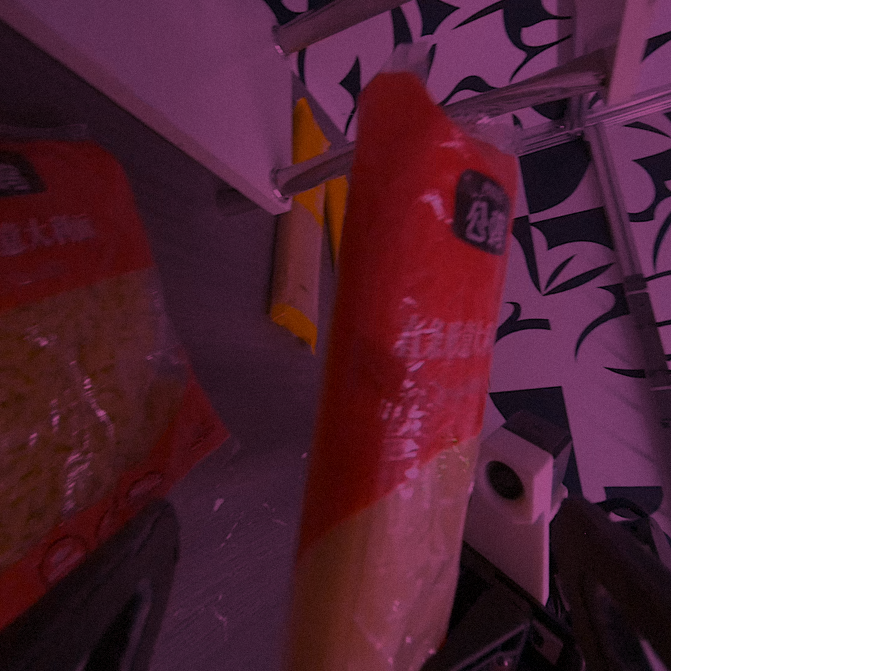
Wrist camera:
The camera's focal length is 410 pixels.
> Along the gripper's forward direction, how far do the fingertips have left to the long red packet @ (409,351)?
4.2 centimetres
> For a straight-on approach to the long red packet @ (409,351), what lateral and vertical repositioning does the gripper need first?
right by 1.6 centimetres, up by 1.6 centimetres
